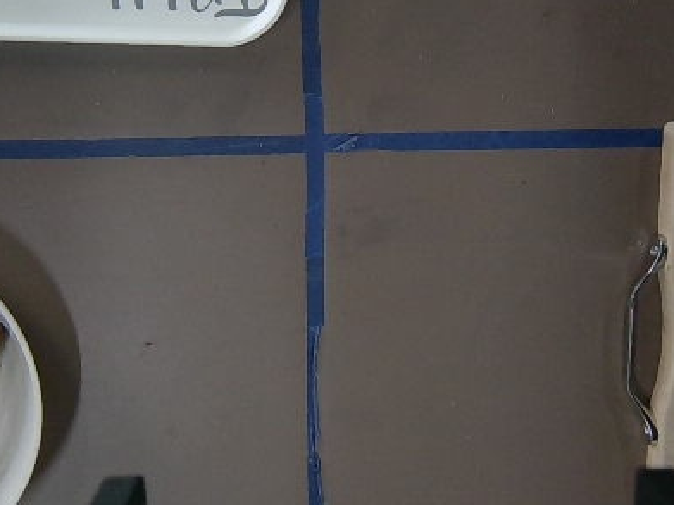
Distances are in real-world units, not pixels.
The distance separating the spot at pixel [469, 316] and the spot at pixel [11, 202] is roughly 25.7 cm.
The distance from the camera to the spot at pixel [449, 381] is 45.5 cm.
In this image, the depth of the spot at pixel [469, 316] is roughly 44.7 cm.
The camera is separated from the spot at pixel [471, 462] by 46.5 cm.
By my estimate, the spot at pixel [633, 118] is 42.7 cm from the camera.
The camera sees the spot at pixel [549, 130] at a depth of 42.7 cm.
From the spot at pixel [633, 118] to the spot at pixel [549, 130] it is 4.6 cm.
